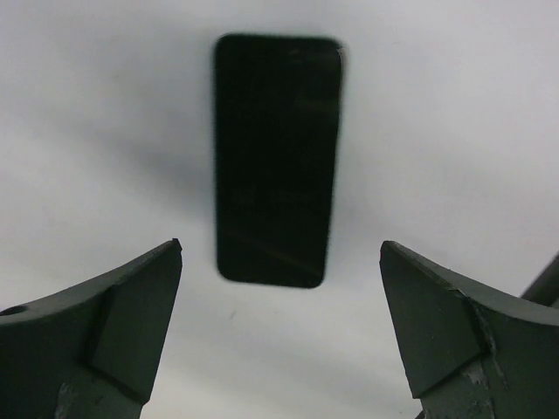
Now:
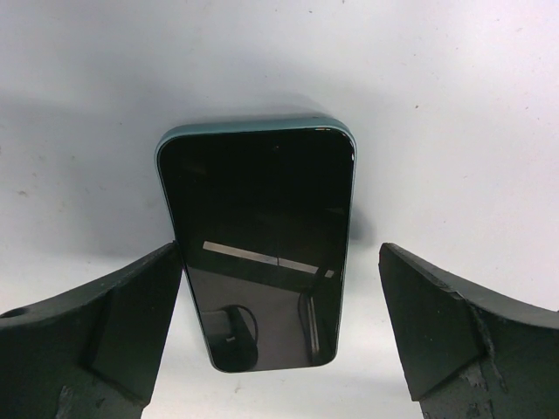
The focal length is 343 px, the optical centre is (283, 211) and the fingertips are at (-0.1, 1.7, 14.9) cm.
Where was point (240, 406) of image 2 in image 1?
[235, 333]
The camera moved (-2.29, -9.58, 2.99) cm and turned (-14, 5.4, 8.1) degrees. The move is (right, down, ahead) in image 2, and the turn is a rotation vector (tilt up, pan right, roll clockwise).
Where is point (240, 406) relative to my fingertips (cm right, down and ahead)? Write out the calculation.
Match in image 1: (235, 333)
Lens distortion: small
Without the rotation = (235, 333) rotated by (14, -5.4, -8.1) degrees = (216, 253)
Shift in y = 253 - 406 = -153 px
Pixels from centre = 253 - 211 = 42 px
Depth = (focal length * move down - pixels from centre * move ahead) / shift = (343 * (-9.58) - 42 * 2.99) / (-153) = (-3285.94 - 125.58) / (-153) = -3411.52 / (-153) = 22.3 cm
Right of the camera ≈ -2.8 cm
Down from the camera ≈ 12.8 cm
Offset = (right, down, depth) - fingertips = (-2.8, 12.8, 22.3) - (-0.1, 1.7, 14.9) = (-2.7, 11.1, 7.4) cm
Between the fingers? no
